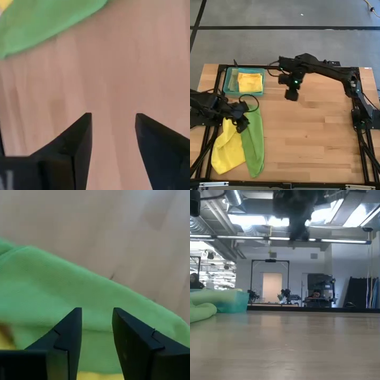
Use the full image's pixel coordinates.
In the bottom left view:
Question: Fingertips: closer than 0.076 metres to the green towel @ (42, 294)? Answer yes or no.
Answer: no

